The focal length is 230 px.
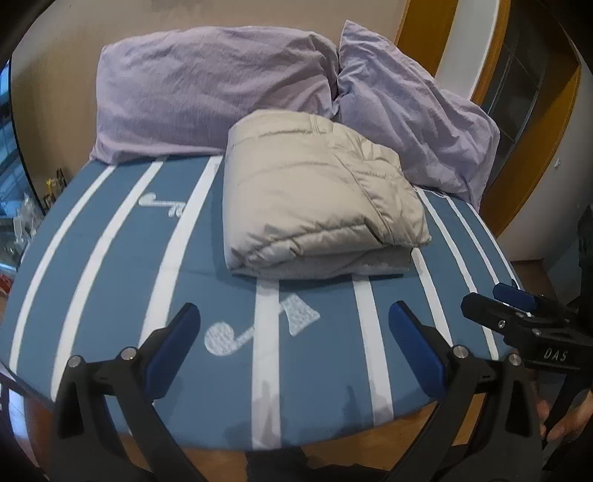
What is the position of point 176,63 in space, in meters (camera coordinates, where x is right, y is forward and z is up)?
(-0.247, 0.316, 0.369)

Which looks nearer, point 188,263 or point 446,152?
point 188,263

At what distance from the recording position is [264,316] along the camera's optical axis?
253 millimetres

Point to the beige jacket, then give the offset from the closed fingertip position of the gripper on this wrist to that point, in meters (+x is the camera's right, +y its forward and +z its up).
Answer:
(319, 196), offset (0.026, 0.111, 0.083)

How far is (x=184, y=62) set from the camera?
0.319 meters

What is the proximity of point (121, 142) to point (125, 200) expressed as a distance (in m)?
0.178

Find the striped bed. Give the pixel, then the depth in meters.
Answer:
(111, 282), 0.229 meters

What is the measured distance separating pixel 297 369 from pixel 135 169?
49.1 centimetres

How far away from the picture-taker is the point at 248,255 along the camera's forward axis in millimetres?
241

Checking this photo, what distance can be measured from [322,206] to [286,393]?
201 millimetres

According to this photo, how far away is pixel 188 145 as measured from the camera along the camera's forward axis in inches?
17.06

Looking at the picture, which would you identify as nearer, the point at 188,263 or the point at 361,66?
the point at 188,263

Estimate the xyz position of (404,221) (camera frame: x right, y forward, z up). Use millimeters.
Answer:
(138, 267, 26)

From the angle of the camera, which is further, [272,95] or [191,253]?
[272,95]

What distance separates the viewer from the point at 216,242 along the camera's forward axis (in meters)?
0.310

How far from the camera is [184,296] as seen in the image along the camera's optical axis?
0.811ft

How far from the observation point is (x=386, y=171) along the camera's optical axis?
307mm

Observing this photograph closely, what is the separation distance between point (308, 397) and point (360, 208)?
21.1 cm

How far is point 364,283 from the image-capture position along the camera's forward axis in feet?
1.019
